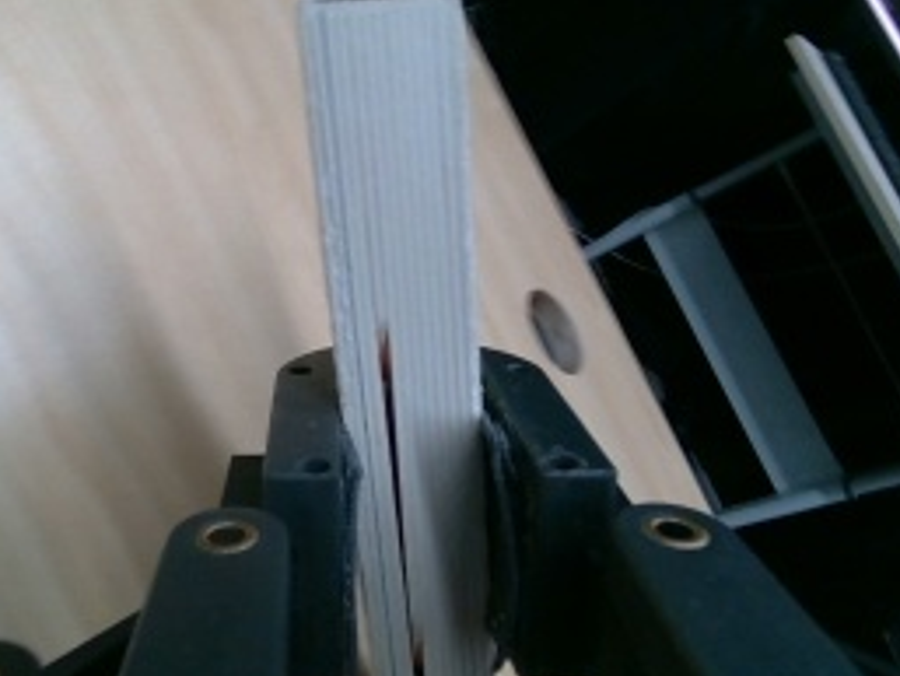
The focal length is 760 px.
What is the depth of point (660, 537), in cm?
6.7
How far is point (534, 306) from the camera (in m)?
0.397
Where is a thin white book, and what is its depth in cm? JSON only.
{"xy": [383, 33], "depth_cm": 7.2}
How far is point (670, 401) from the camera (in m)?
2.035
